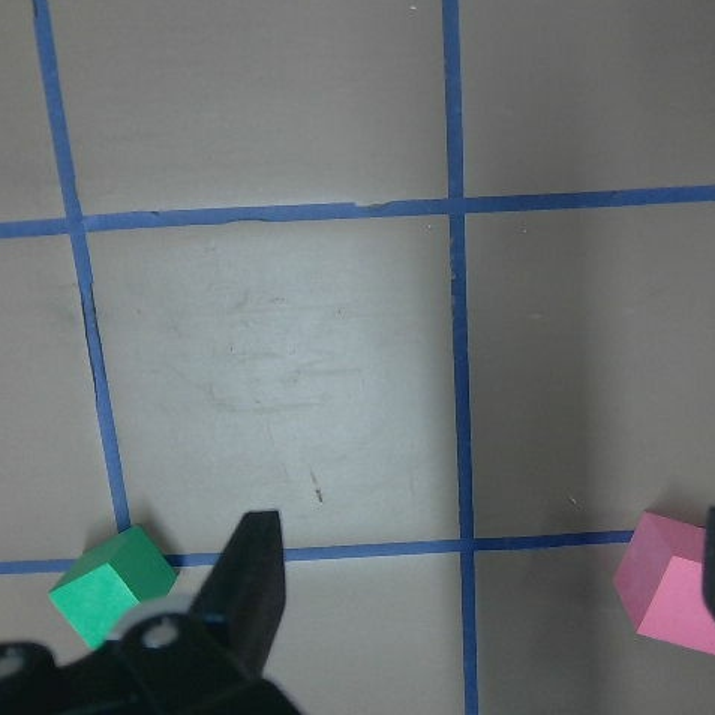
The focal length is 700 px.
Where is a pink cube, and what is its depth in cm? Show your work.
Position in the image: (670, 598)
Edges: (650, 513), (676, 643)
Size in pixels = √((676 − 650)² + (643 − 513)²) = 133 px
Physical size ≈ 8.4 cm
Depth = focal length × physical size ÷ size in pixels = 700 × 8.4 ÷ 133 = 44.2 cm
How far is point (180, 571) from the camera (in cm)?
49.8
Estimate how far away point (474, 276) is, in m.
0.45
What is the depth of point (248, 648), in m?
0.12
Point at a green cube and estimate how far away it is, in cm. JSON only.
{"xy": [105, 586], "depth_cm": 45.1}
